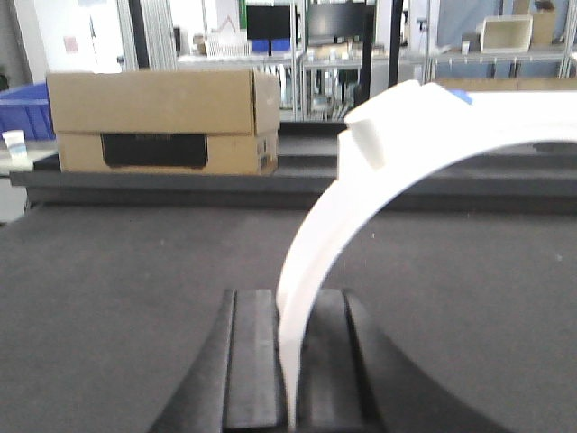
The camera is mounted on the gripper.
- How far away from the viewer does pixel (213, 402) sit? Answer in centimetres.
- 7.4 centimetres.
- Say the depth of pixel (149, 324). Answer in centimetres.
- 61.5 centimetres.
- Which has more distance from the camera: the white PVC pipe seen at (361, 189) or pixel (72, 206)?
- Pixel (72, 206).
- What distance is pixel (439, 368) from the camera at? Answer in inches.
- 20.3 inches.
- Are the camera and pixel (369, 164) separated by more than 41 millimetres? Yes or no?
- Yes.
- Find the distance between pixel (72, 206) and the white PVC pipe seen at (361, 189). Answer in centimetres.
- 105.7 centimetres.
